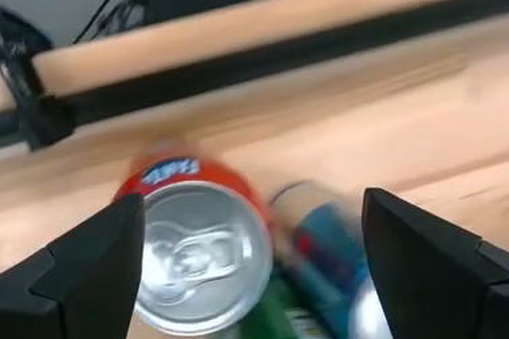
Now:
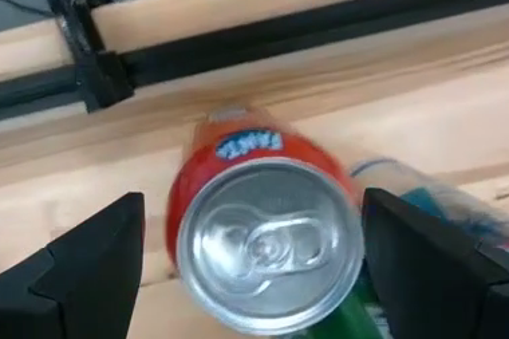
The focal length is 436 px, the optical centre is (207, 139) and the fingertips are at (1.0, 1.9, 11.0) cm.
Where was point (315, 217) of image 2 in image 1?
[229, 230]
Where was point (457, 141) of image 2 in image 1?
[366, 161]
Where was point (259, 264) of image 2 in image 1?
[182, 274]
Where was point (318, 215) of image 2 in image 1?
[231, 228]
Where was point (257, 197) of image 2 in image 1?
[179, 215]
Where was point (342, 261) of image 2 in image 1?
[254, 268]
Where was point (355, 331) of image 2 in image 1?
[275, 330]
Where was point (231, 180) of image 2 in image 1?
[156, 201]
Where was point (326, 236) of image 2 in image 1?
[238, 246]
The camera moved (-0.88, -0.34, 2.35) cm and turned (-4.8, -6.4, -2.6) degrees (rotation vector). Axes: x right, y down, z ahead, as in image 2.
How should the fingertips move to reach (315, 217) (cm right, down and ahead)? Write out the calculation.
In image 1: (229, 230)
Lens distortion: small
With the camera's turn undone = (229, 230) rotated by (4.8, 6.4, 2.6) degrees = (274, 195)
Disparity in x = 274 - 315 = -41 px
Pixels from centre = 274 - 207 = 67 px
Depth = (focal length * move right - pixels from centre * move ahead) / disparity = (436 * (-0.88) - 67 * 2.35) / (-41) = (-383.68 - 157.45) / (-41) = -541.13 / (-41) = 13.2 cm
Right of the camera = (x - centre x) * depth / focal length = (315 - 207) * 13.2 / 436 = 3.3 cm
Down from the camera = (y - centre y) * depth / focal length = (217 - 139) * 13.2 / 436 = 2.4 cm
From the fingertips = (right, down, depth) - fingertips = (3.3, 2.4, 13.2) - (1.0, 1.9, 11.0) = (2.3, 0.5, 2.2) cm
Would closing now pinch that exact spot? no
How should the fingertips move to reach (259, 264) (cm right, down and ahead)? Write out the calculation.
In image 1: (182, 274)
Lens distortion: small
With the camera's turn undone = (182, 274) rotated by (4.8, 6.4, 2.6) degrees = (226, 235)
Disparity in x = 226 - 259 = -33 px
Pixels from centre = 226 - 207 = 19 px
Depth = (focal length * move right - pixels from centre * move ahead) / disparity = (436 * (-0.88) - 19 * 2.35) / (-33) = (-383.68 - 44.65) / (-33) = -428.33 / (-33) = 13.0 cm
Right of the camera = (x - centre x) * depth / focal length = (259 - 207) * 13.0 / 436 = 1.6 cm
Down from the camera = (y - centre y) * depth / focal length = (264 - 139) * 13.0 / 436 = 3.7 cm
From the fingertips = (right, down, depth) - fingertips = (1.6, 3.7, 13.0) - (1.0, 1.9, 11.0) = (0.6, 1.8, 2.0) cm
Would closing now pinch that exact spot? no
